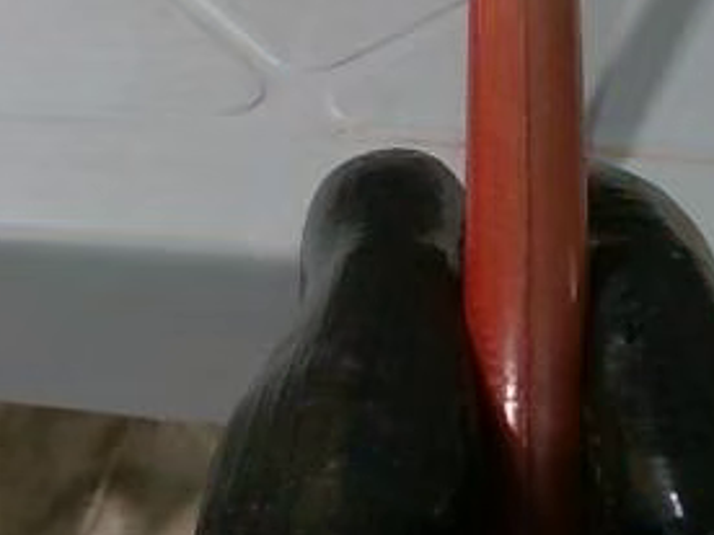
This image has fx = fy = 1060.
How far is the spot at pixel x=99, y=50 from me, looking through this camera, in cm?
22.3 cm from the camera.
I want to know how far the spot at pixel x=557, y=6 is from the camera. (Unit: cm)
I'd estimate 8.0 cm.
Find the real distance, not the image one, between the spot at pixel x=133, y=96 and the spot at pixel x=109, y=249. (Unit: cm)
Roughly 4.6 cm in a straight line.
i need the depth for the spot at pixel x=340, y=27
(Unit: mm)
Estimated at 225 mm.
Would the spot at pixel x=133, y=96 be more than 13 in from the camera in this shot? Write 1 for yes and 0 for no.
0
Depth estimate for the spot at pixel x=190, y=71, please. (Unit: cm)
That's 21.6 cm.
